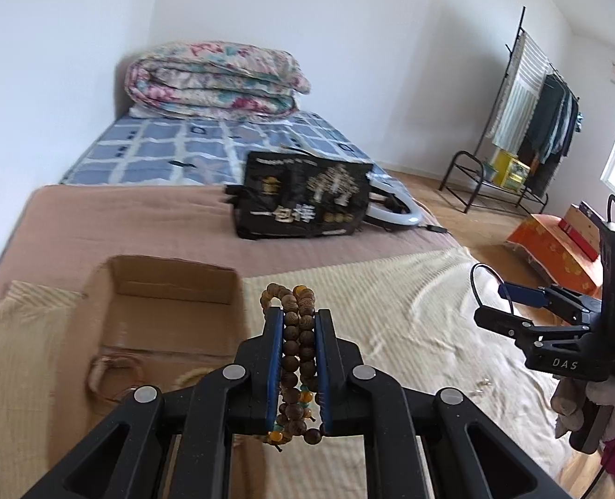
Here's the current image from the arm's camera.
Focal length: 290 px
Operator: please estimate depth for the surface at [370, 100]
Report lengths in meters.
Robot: 1.65
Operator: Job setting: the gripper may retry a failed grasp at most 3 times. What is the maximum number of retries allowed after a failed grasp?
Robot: 3 times
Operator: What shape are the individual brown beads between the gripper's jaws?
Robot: Round, like small balls
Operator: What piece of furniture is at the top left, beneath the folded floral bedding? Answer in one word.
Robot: Bed
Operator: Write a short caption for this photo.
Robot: Gripper holding a beaded bracelet over a bed
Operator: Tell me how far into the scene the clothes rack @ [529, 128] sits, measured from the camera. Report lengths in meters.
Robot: 1.65
